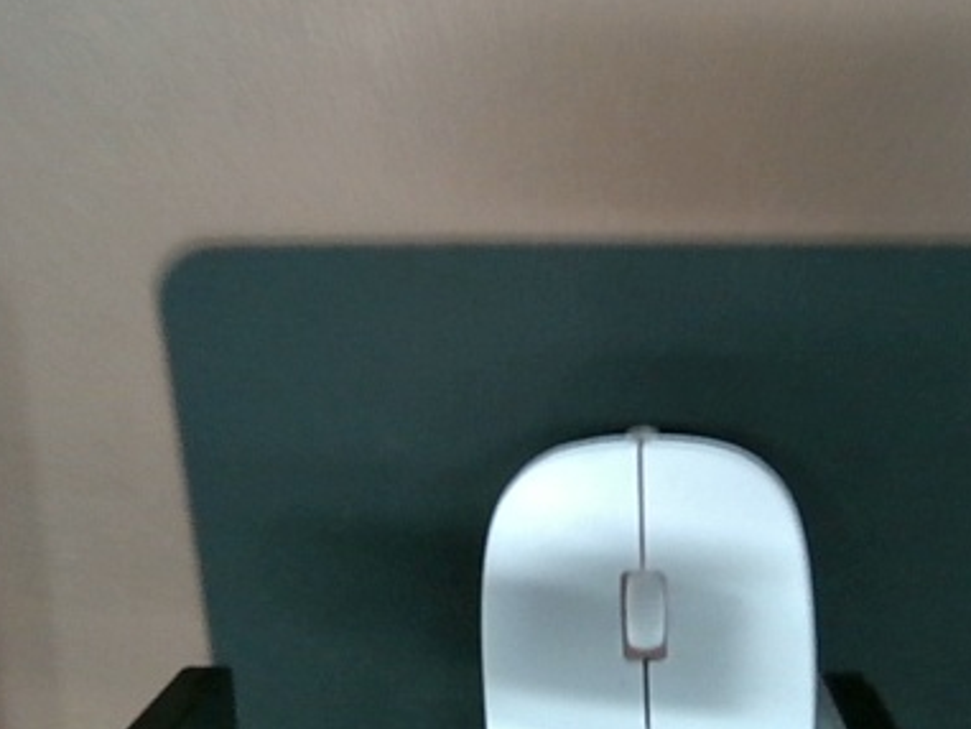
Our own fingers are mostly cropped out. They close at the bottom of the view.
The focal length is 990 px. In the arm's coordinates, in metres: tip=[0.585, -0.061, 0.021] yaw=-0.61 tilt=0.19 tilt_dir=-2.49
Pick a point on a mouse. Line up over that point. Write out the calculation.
Mouse: pixel (648, 686)
Going straight down, the gripper lands at: (531, 689)
Offset right in the picture: about 0.020 m
Offset up in the picture: about 0.001 m
Picture right, in the arm's axes = (cos(yaw), sin(yaw)) = (cos(-0.61), sin(-0.61)) = (0.820, -0.573)
Picture up, in the arm's axes = (-sin(yaw), cos(yaw)) = (0.573, 0.820)
Move = offset right * picture right + offset up * picture up = 0.020 * (0.820, -0.573) + 0.001 * (0.573, 0.820) = (0.017, -0.011) m
Goal = tip + move = (0.585, -0.061) + (0.017, -0.011) = (0.602, -0.072) m
Distance to move = sqrt(0.017^2 + (-0.011)^2) = 0.02025 m
Lined up already (within 0.02 m)? 0.02025 >= 0.02, so no
